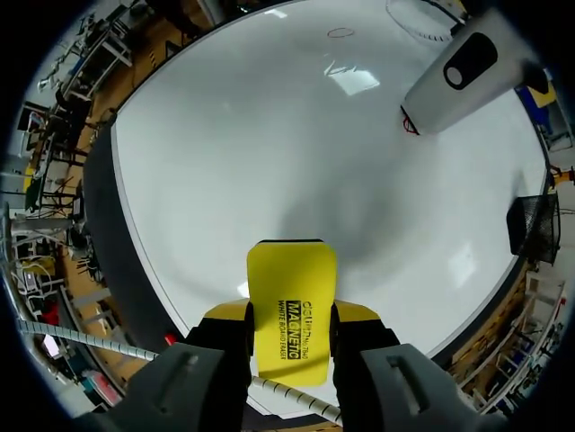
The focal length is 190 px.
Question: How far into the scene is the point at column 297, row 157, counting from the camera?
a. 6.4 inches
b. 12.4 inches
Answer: a.

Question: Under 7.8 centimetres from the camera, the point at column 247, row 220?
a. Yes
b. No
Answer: b.

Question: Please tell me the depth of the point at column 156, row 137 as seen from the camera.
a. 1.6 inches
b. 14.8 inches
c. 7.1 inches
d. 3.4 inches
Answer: c.

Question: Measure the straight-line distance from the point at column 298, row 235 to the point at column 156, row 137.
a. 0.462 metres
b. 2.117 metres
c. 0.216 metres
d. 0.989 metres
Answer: c.

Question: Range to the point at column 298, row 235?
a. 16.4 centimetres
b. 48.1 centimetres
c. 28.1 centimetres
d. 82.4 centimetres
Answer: a.

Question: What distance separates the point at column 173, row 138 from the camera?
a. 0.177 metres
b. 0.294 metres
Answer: a.

